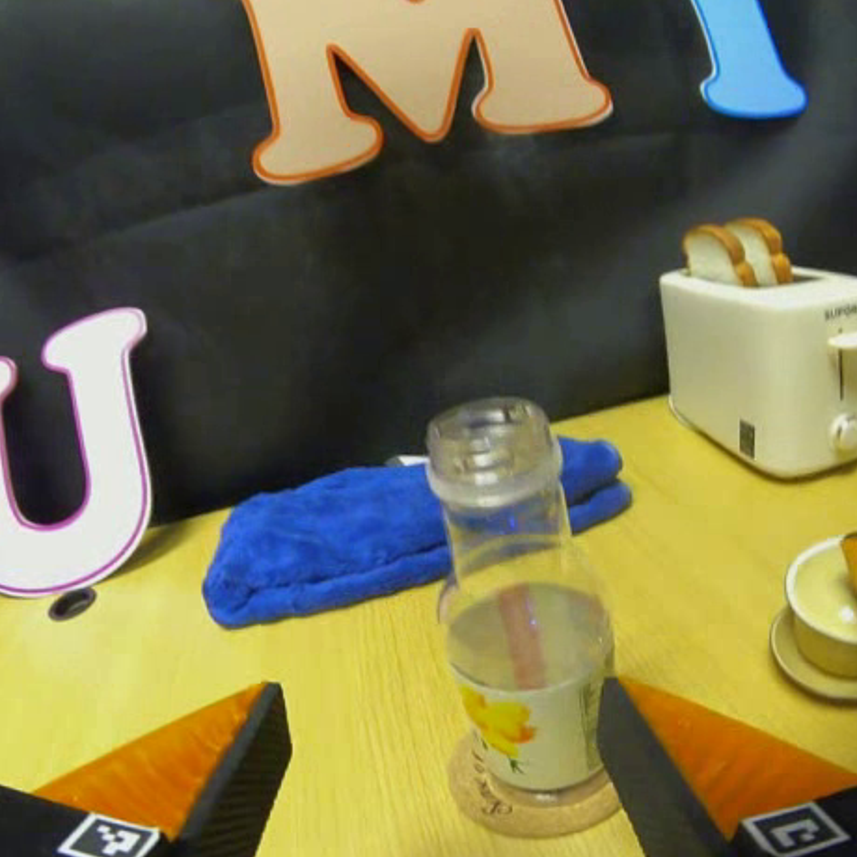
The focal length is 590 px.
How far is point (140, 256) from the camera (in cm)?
47.2
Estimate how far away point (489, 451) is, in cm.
14.9
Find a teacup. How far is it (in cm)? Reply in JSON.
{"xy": [846, 625], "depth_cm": 19.8}
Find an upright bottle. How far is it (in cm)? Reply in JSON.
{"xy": [524, 612], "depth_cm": 15.9}
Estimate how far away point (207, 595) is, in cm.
37.6
